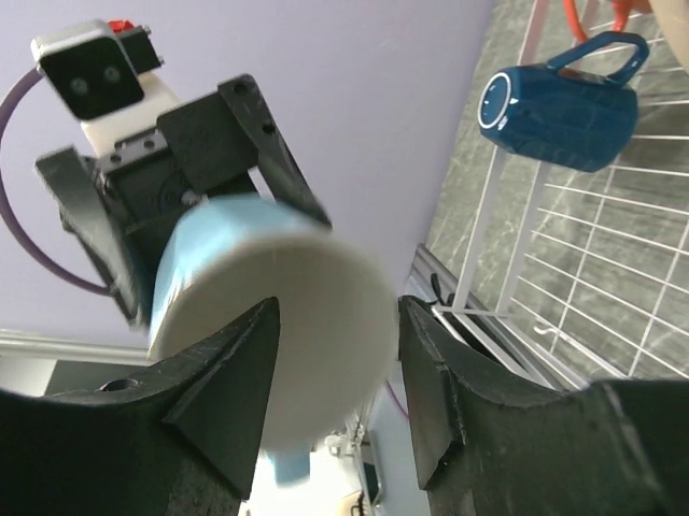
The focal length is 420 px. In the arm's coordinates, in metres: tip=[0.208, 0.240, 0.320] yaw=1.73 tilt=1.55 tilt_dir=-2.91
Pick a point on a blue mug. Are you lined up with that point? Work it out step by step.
Blue mug: pixel (553, 113)
Spot straight below the gripper: (357, 310)
Gap right in the image ≈ -0.031 m, ignoring height (the point only appears right of the landing spot because of the viewpoint)
Gap up in the image ≈ 0.222 m
Image right, in the arm's axes = (cos(yaw), sin(yaw)) = (cos(1.73), sin(1.73)) = (-0.159, 0.987)
Image up, in the arm's axes = (-sin(yaw), cos(yaw)) = (-0.987, -0.159)
Move = gap right · image right + gap up · image up = -0.031 · (-0.159, 0.987) + 0.222 · (-0.987, -0.159) = (-0.214, -0.066) m
Goal = tip + move = (0.208, 0.240) + (-0.214, -0.066) = (-0.006, 0.174) m
Distance to move = √((-0.214)² + (-0.066)²) = 0.224 m
Lined up (within 0.02 m)? 0.224 ≥ 0.02, so no
